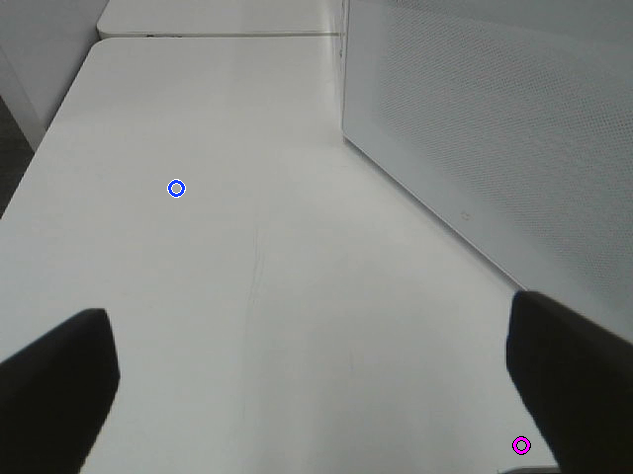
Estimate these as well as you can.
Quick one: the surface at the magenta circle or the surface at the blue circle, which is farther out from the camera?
the surface at the blue circle

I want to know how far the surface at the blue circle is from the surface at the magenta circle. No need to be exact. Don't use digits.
three hundred eighty millimetres

